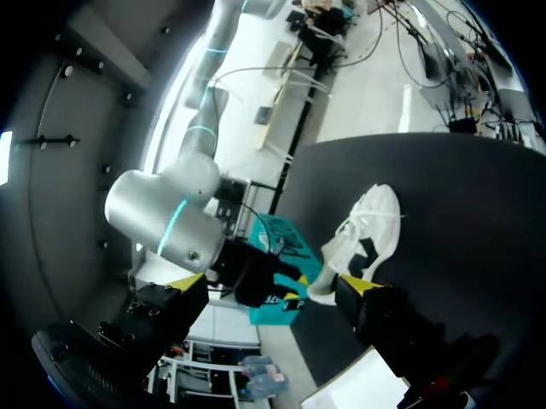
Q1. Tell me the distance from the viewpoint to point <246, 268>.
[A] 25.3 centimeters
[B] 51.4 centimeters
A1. A

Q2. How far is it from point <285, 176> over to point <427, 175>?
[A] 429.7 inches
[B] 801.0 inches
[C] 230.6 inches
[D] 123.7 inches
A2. D

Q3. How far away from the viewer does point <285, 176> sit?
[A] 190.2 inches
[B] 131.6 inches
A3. B

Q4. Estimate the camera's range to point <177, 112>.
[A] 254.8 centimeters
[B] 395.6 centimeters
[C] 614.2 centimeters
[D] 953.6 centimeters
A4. A

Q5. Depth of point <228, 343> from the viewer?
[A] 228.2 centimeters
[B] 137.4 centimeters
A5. A

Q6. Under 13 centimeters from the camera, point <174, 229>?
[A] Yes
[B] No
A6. B

